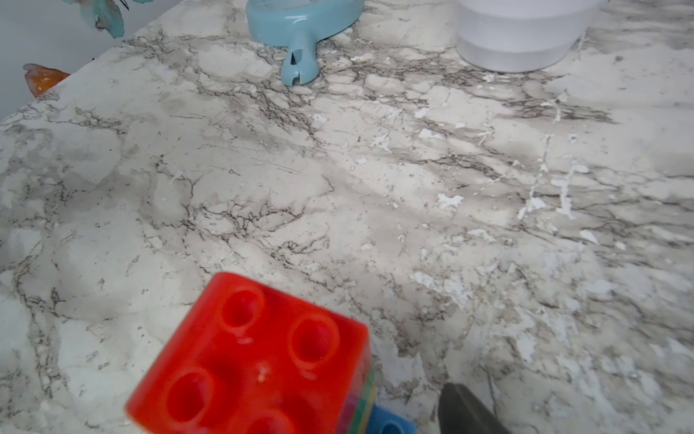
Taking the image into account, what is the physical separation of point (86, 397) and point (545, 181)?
28.3cm

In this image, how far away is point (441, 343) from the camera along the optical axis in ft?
0.477

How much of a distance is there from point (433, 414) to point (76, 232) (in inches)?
10.36

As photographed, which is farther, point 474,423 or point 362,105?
point 362,105

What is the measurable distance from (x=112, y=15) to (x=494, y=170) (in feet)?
1.836

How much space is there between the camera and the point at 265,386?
0.062 meters

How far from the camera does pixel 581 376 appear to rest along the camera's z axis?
13.3 cm

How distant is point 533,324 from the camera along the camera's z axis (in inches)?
5.79

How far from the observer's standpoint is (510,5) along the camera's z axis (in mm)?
220

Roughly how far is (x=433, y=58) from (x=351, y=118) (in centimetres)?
9.9

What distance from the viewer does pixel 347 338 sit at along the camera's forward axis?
0.068 m

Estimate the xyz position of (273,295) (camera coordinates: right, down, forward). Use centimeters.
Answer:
(-1.8, 1.8, 7.1)

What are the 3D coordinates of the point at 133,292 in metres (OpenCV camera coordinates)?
(-0.134, 0.044, 0.180)

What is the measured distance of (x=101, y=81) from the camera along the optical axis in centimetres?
34.4

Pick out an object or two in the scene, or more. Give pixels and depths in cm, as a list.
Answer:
- red brick [251,385]: 6.2 cm

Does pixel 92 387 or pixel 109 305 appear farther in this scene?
pixel 109 305

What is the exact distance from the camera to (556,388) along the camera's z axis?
131 mm

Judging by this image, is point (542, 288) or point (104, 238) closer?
point (542, 288)
